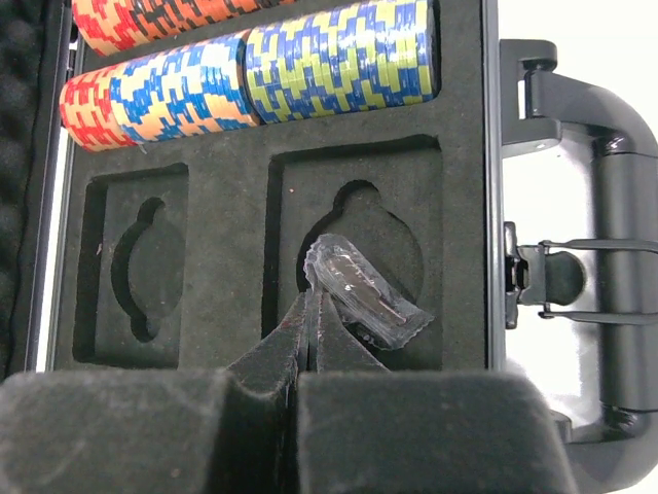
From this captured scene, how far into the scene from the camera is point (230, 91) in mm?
154

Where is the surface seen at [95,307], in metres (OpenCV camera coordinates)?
(-0.120, 0.029, 0.203)

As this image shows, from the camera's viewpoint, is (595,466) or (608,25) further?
(608,25)

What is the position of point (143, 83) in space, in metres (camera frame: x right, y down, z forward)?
(-0.079, -0.070, 0.169)

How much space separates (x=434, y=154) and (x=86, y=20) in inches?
7.10

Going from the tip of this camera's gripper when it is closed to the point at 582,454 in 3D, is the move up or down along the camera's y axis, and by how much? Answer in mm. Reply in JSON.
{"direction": "down", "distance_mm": 46}

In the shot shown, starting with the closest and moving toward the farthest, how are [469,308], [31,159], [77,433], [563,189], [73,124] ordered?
[77,433] → [469,308] → [563,189] → [73,124] → [31,159]

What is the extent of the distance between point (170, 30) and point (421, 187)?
14.0 centimetres

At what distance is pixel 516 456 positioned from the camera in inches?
1.18

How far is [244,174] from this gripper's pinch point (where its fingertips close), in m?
0.060

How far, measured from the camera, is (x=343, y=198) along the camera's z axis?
16.3 cm

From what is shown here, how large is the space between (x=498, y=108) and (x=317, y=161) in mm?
68

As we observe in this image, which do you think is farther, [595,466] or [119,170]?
[119,170]

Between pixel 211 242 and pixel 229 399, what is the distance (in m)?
0.136

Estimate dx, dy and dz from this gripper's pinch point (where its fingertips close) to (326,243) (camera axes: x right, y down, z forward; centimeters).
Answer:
(0.4, -2.2, 0.6)

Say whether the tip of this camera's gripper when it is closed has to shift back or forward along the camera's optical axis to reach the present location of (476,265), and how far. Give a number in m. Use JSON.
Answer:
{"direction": "back", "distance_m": 0.021}

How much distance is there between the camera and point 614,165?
143 mm

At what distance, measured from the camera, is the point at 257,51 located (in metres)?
0.148

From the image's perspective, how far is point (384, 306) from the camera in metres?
0.143

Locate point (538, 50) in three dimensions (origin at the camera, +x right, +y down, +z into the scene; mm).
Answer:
(69, -66, 133)

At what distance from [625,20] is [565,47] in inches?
0.90

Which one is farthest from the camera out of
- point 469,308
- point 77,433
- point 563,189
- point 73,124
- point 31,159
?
point 31,159

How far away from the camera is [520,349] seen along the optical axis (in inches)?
6.29

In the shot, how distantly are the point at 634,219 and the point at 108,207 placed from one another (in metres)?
0.234

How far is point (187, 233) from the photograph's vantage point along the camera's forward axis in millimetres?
173

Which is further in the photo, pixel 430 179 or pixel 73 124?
pixel 73 124

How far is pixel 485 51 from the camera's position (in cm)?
13.2
